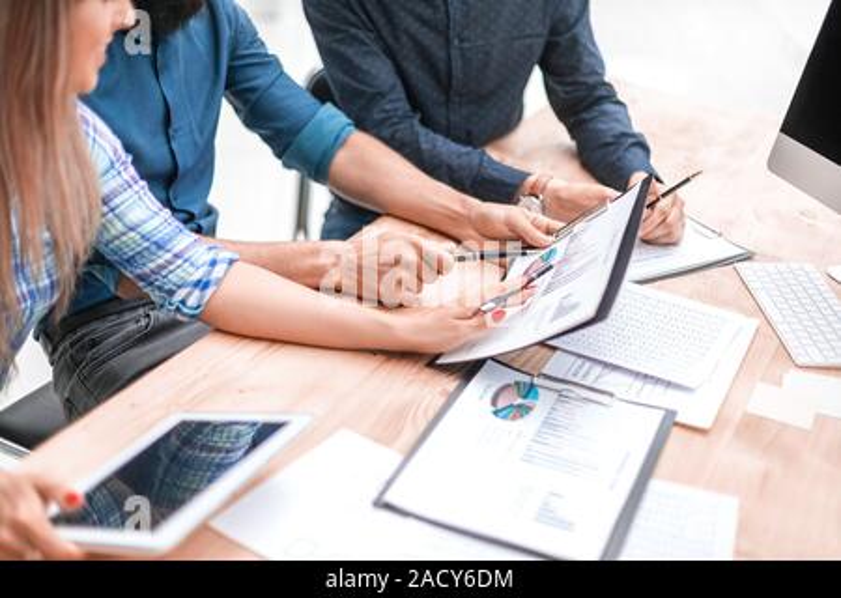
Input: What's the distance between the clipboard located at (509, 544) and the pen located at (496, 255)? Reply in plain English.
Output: The clipboard located at (509, 544) and the pen located at (496, 255) sit about 55 centimeters from each other.
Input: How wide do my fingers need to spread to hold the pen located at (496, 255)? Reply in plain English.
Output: The pen located at (496, 255) is approximately 1 centimeter in width.
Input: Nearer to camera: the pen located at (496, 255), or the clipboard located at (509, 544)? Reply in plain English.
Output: Of the clipboard located at (509, 544) and the pen located at (496, 255), the one nearer the lens is the clipboard.
